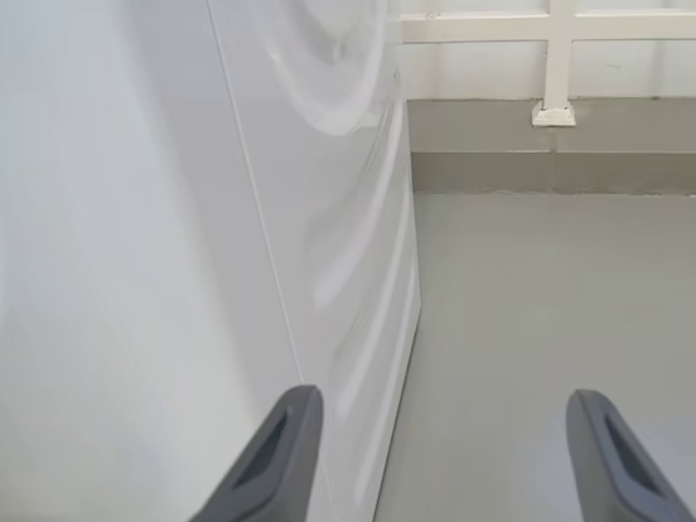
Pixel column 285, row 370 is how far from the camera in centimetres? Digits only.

31.1

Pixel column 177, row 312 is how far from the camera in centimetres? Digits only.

25.2

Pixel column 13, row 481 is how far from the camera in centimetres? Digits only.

35.2

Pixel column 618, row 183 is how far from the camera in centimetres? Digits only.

92.7

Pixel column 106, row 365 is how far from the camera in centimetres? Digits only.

27.9

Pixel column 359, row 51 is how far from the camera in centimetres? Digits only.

42.8

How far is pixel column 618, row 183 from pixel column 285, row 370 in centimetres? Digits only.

77.7

